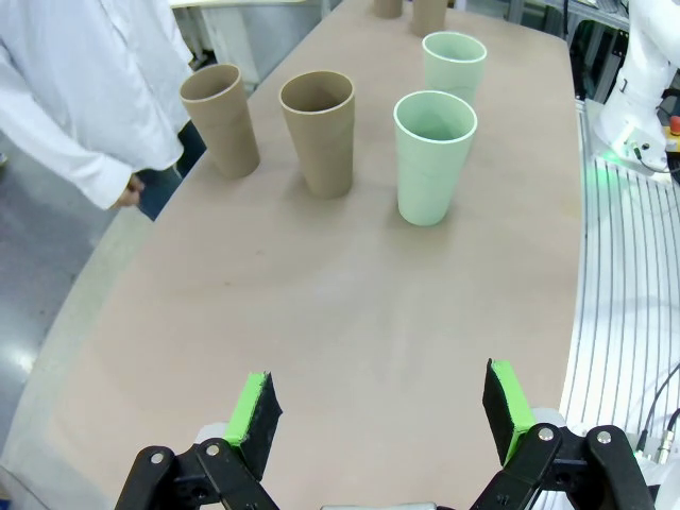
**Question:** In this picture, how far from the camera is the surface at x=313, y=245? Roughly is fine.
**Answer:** Approx. 498 millimeters.

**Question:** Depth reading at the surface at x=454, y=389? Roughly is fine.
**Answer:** Approx. 394 millimeters.

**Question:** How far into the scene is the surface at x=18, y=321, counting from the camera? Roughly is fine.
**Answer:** Approx. 1507 millimeters.

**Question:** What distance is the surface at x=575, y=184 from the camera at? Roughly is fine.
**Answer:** Approx. 520 millimeters.

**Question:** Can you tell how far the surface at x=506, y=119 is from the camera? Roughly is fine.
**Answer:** Approx. 596 millimeters.

